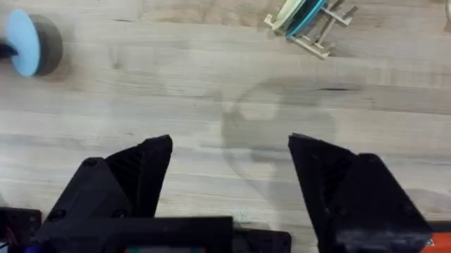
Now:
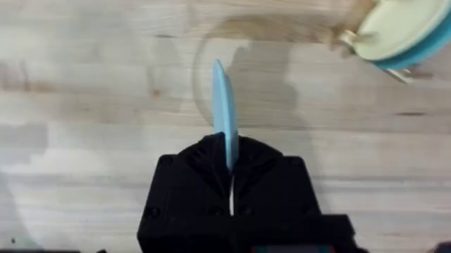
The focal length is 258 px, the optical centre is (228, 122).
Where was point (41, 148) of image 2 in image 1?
[19, 112]
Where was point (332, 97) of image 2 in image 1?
[261, 72]
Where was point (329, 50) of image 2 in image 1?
[256, 32]
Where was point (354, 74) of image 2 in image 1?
[279, 53]
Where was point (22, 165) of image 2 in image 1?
[3, 127]
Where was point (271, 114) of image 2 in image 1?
[210, 86]
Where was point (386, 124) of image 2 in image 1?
[313, 98]
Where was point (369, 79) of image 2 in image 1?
[293, 57]
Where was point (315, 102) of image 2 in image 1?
[247, 77]
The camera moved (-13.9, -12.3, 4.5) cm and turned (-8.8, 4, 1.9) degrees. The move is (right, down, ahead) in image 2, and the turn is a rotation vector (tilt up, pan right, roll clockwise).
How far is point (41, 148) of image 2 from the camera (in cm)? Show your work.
In image 1: (19, 112)
Lens distortion: small
Without the rotation = (19, 112) rotated by (8.8, -4, -1.9) degrees = (-17, 78)
Disparity in y = 78 − 148 = -70 px
Pixels from centre = 78 − 122 = -44 px
Depth = (focal length × move down − pixels from centre × move ahead) ÷ disparity = (258 × (-12.3) − (-44) × 4.5) ÷ (-70) = (-3173.4 − (-198)) ÷ (-70) = -2975.4 ÷ (-70) = 42.5 cm
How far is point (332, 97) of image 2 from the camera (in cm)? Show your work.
In image 1: (261, 72)
Lens distortion: small
Without the rotation = (261, 72) rotated by (8.8, -4, -1.9) degrees = (241, 29)
Disparity in x = 241 − 332 = -91 px
Pixels from centre = 241 − 228 = 13 px
Depth = (focal length × move right − pixels from centre × move ahead) ÷ disparity = (258 × (-13.9) − 13 × 4.5) ÷ (-91) = (-3586.2 − 58.5) ÷ (-91) = -3644.7 ÷ (-91) = 40.1 cm
